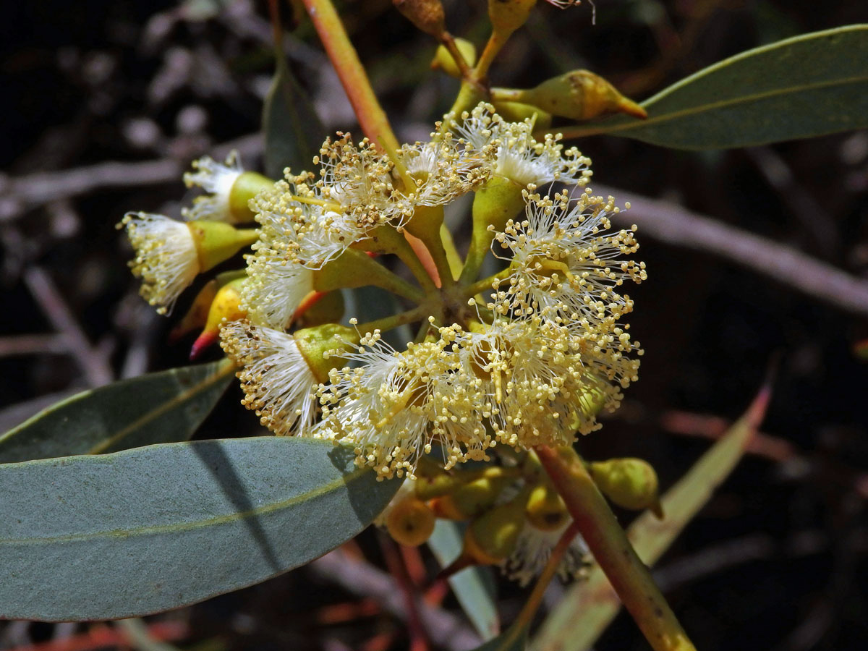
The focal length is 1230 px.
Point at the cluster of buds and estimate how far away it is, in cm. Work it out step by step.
Pixel: (465, 320)
Opposite edges: (126, 216), (613, 407)
Apparent size = sqrt((613 - 126)^2 + (407 - 216)^2) = 523 px
Actual size: about 5.7 cm
Depth = focal length * actual size / apparent size = 1230 * 5.7 / 523 = 13.4 cm
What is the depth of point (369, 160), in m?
0.132
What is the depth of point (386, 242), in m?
0.135
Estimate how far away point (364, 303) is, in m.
0.172
